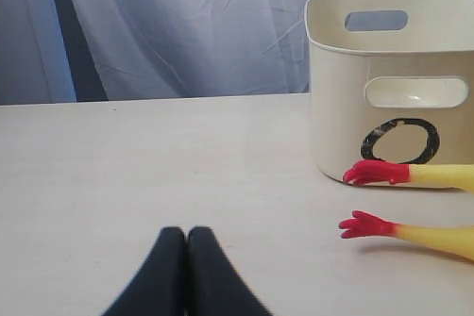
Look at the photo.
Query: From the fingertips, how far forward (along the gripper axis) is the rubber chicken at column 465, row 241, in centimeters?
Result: 19.9
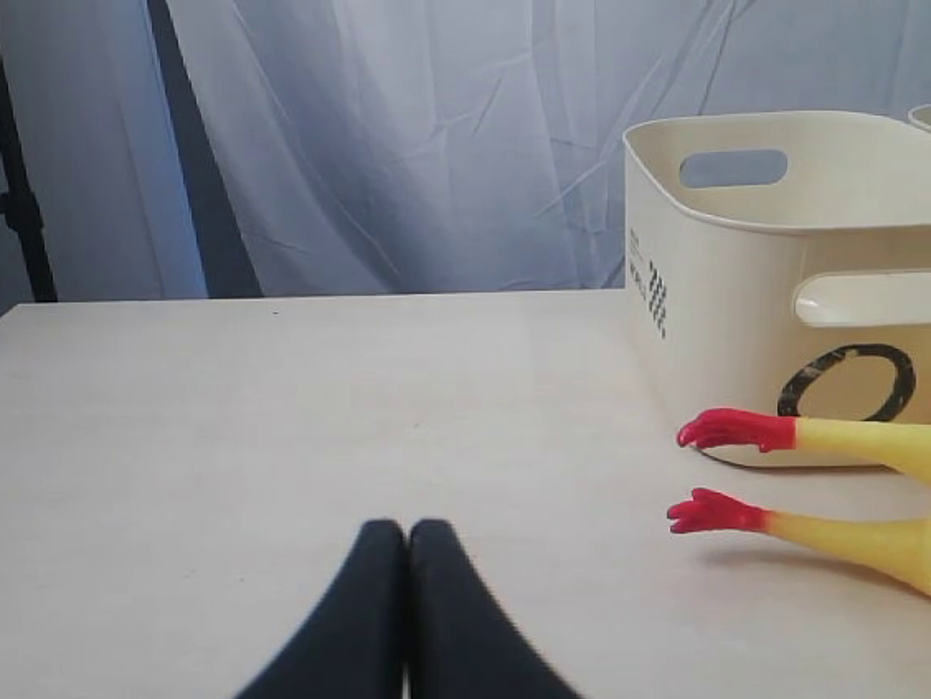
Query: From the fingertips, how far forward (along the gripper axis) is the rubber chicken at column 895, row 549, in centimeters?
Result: 19.7
